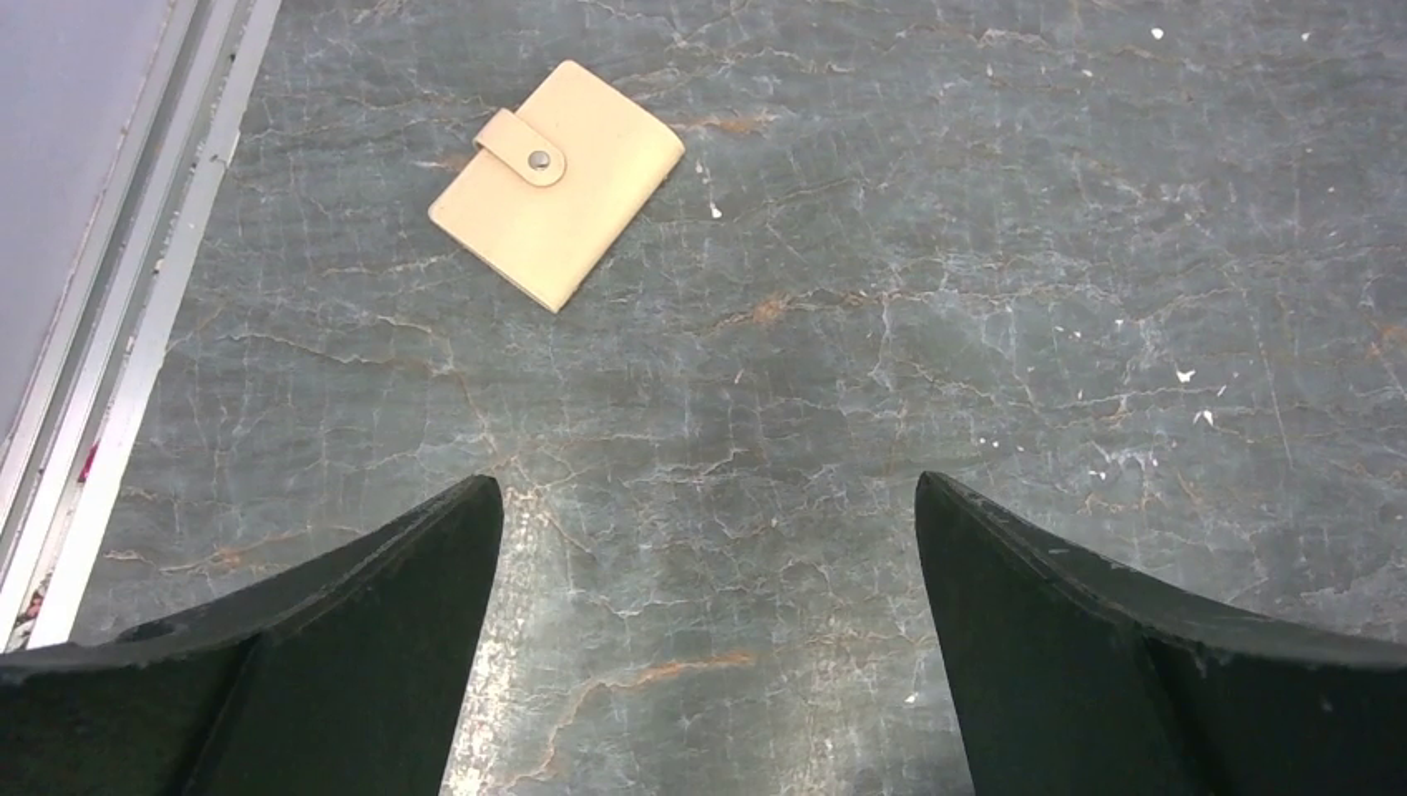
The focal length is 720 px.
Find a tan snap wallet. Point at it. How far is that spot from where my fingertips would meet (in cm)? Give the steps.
Where the fingertips would meet: at (705, 490), depth ≈ 14.9 cm
Tan snap wallet: at (556, 161), depth ≈ 33.4 cm
Forward = object depth - fingertip depth = 33.4 - 14.9 = 18.5 cm
Right of the fingertips ≈ -7.2 cm
Down from the fingertips ≈ -13.0 cm
Distance = √(forward² + right² + down²) = √(18.5² + (-7.2)² + (-13.0)²) = 23.7 cm
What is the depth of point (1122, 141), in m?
0.401
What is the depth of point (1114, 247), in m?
0.390
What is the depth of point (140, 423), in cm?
31.5
